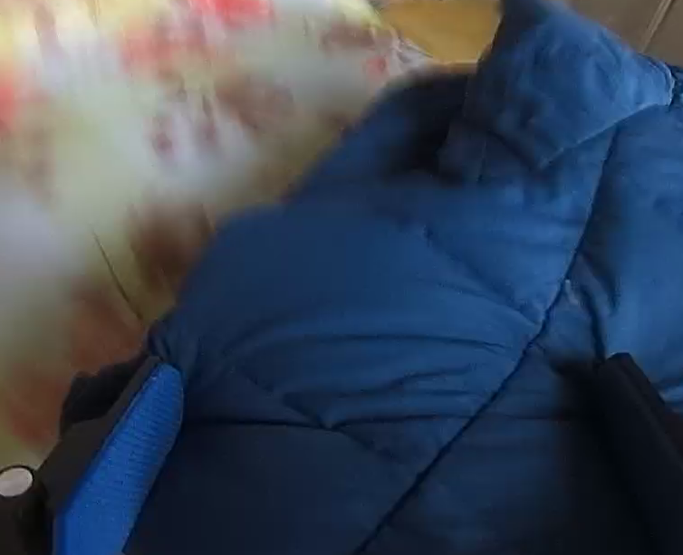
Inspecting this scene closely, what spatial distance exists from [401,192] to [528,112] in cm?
4.5

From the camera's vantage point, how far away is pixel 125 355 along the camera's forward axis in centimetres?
18.4

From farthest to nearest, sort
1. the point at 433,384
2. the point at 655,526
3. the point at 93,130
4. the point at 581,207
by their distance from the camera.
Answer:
the point at 93,130 > the point at 581,207 > the point at 433,384 > the point at 655,526

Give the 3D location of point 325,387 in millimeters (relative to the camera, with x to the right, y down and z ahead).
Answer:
(-3, 21, 105)

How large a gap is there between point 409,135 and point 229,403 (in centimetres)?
10.2

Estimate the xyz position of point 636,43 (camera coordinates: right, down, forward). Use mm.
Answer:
(541, -425, 861)

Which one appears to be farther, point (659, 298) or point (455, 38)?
point (455, 38)

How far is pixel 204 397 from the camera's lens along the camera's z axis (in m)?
0.109

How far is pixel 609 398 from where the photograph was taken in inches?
3.94

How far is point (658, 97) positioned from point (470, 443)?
0.140m

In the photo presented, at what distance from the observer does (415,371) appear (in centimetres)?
10.7

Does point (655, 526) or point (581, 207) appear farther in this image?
point (581, 207)

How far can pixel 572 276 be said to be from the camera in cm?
12.3

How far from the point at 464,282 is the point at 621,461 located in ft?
0.166

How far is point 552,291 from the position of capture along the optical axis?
120 mm

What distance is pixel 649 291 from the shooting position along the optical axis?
0.119 m

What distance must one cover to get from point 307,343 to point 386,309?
1.7 centimetres

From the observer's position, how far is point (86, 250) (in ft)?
0.681

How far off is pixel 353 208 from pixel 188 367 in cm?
5.3

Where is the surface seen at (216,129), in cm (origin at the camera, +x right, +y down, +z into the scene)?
(-6.6, -7.6, 28.0)

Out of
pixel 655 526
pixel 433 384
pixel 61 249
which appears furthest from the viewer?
pixel 61 249

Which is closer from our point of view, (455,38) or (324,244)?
(324,244)

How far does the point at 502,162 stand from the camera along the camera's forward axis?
0.139m
